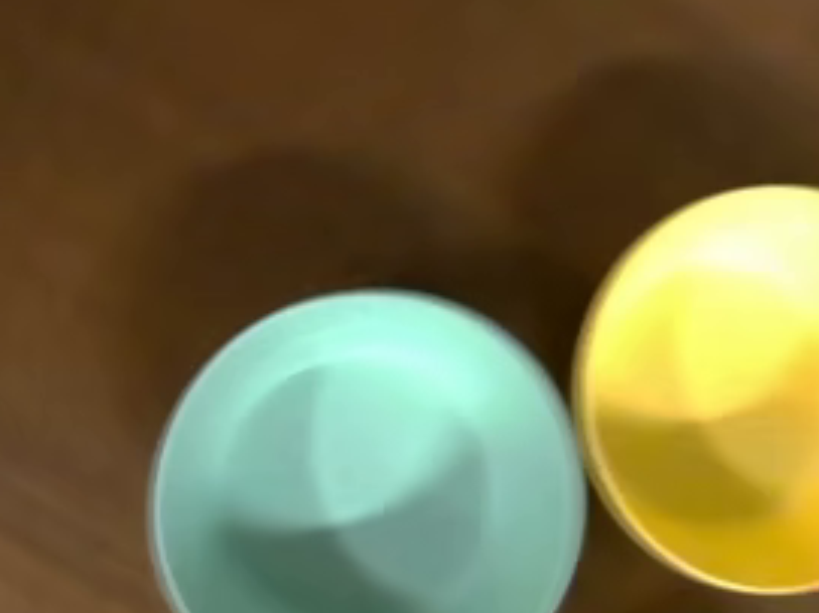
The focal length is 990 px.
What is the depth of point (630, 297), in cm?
31.9
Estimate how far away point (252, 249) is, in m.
0.316
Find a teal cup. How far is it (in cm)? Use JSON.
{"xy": [367, 490], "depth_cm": 31.9}
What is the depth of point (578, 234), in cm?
32.8
